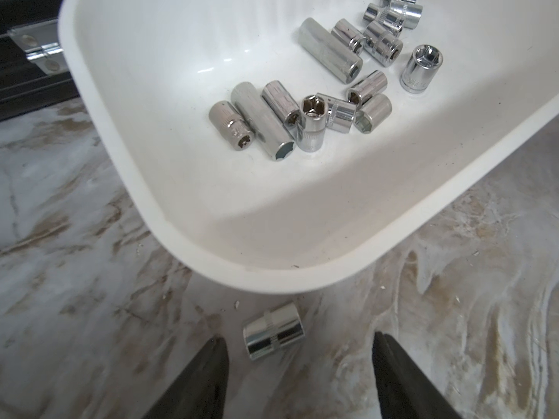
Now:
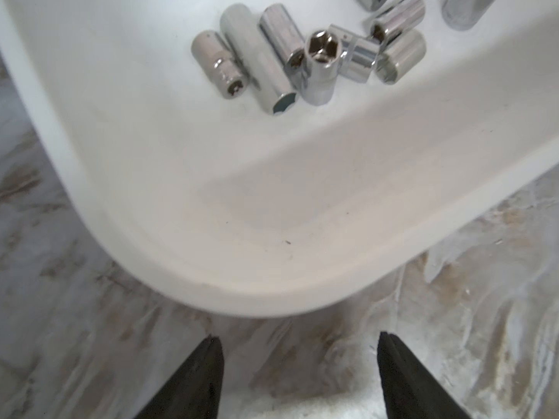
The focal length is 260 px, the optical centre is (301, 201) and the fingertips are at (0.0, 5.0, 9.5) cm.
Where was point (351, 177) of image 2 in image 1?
[345, 206]
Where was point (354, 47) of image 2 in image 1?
[337, 107]
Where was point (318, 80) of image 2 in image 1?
[310, 130]
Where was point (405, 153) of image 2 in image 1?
[386, 185]
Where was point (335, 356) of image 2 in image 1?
[345, 372]
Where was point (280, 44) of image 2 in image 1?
[279, 108]
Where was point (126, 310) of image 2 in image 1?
[142, 341]
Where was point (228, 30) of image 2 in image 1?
[238, 100]
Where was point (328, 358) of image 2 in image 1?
[339, 374]
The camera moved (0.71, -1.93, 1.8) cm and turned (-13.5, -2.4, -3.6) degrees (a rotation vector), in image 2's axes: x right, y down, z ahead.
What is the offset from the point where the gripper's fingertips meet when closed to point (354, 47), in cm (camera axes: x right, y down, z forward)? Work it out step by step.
Same point in image 1: (337, 107)
Lens distortion: small, but non-square pixels can throw off triangulation
Depth by eye ≈ 12.0 cm
Right of the camera ≈ 2.5 cm
Down from the camera ≈ -6.7 cm
Offset = (right, down, depth) − fingertips = (2.5, -6.7, 12.0) − (0.0, 5.0, 9.5) = (2.5, -11.7, 2.5) cm
Between the fingers? no
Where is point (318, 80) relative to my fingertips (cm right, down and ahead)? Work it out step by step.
Same point in image 1: (310, 130)
Lens distortion: small, but non-square pixels can throw off triangulation
Depth by eye ≈ 11.3 cm
Right of the camera ≈ 0.7 cm
Down from the camera ≈ -4.9 cm
Offset = (right, down, depth) − fingertips = (0.7, -4.9, 11.3) − (0.0, 5.0, 9.5) = (0.7, -9.9, 1.8) cm
Between the fingers? no
